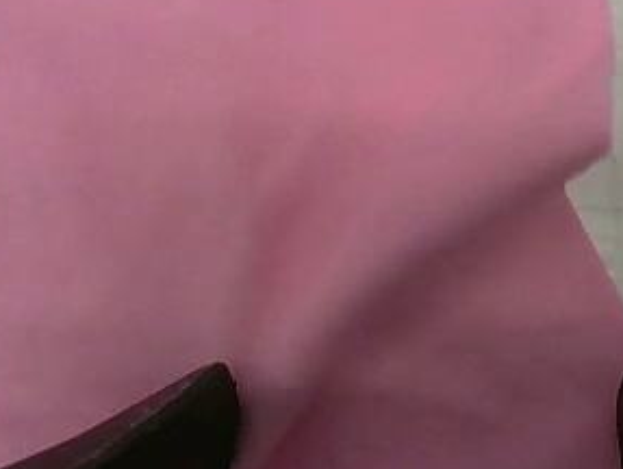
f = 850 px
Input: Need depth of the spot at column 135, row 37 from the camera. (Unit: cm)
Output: 16.1 cm
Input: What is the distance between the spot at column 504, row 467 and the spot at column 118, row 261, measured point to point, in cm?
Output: 7.8 cm
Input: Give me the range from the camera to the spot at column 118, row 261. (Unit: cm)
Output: 15.8 cm
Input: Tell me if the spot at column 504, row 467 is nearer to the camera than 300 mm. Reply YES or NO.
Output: YES
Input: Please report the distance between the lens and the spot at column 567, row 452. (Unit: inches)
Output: 5.7 in
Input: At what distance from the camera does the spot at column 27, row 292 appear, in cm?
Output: 15.9 cm
